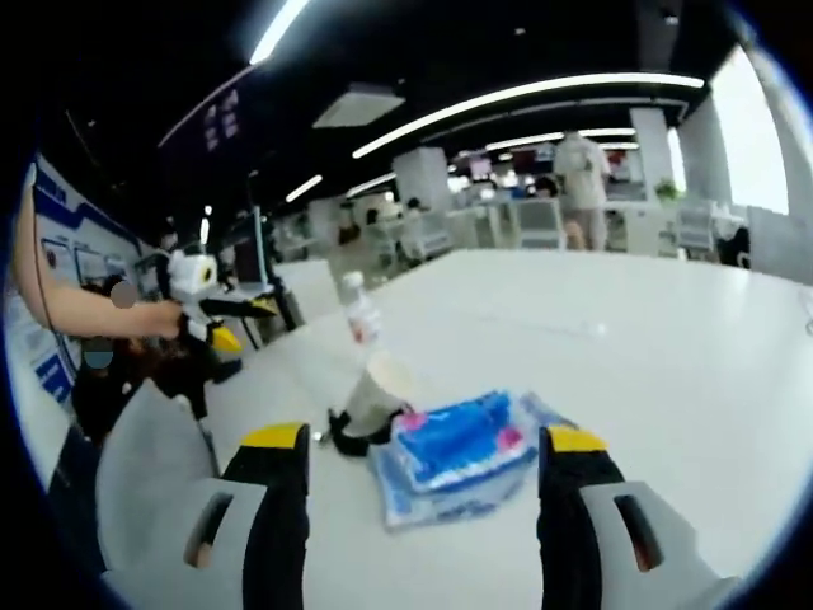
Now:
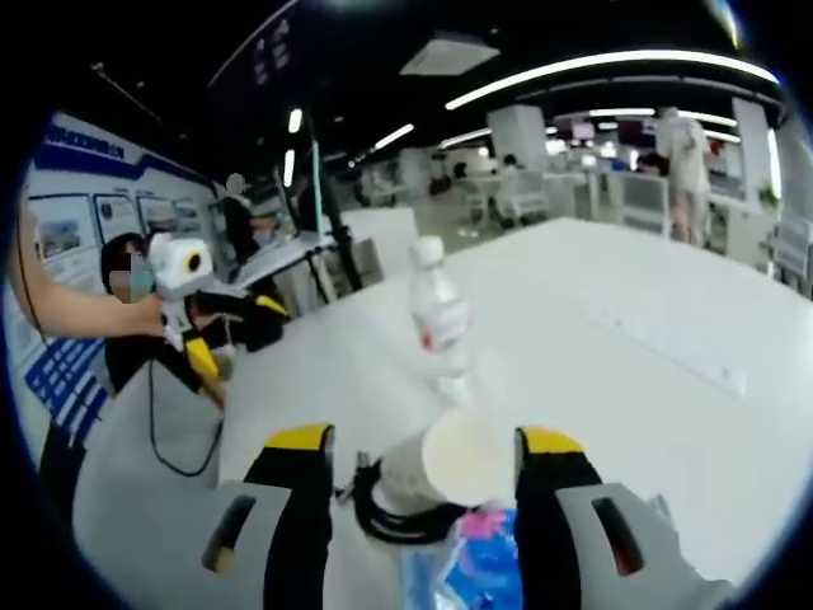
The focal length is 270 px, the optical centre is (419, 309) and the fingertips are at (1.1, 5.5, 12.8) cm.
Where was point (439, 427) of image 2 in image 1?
[377, 359]
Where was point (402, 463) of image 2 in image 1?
[357, 391]
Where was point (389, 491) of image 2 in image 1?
[354, 423]
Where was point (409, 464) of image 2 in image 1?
[365, 386]
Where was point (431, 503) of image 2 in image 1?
[386, 414]
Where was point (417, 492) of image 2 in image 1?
[372, 404]
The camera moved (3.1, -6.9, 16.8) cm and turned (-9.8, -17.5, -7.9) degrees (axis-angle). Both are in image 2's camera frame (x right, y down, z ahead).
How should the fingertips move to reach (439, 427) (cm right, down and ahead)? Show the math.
Match in image 1: (377, 359)
Lens distortion: small
With the camera's turn undone = (377, 359) rotated by (9.8, 17.5, 7.9) degrees = (457, 312)
Parallax in y = 312 − 427 = -115 px
Pixels from centre = 312 − 309 = 3 px
Depth = (focal length × move down − pixels from centre × move ahead) ÷ parallax = (270 × (-6.9) − 3 × 16.8) ÷ (-115) = (-1863 − 50.4) ÷ (-115) = -1913.4 ÷ (-115) = 16.6 cm
Right of the camera ≈ 1.4 cm
Down from the camera ≈ 7.7 cm
Offset = (right, down, depth) − fingertips = (1.4, 7.7, 16.6) − (1.1, 5.5, 12.8) = (0.3, 2.2, 3.8) cm
Between the fingers? no
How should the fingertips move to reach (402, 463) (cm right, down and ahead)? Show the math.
Match in image 1: (357, 391)
Lens distortion: too large to triangulate
Depth ≈ 16.9 cm
Right of the camera ≈ -1.2 cm
Down from the camera ≈ 10.9 cm
Offset = (right, down, depth) − fingertips = (-1.2, 10.9, 16.9) − (1.1, 5.5, 12.8) = (-2.3, 5.4, 4.1) cm
Between the fingers? no
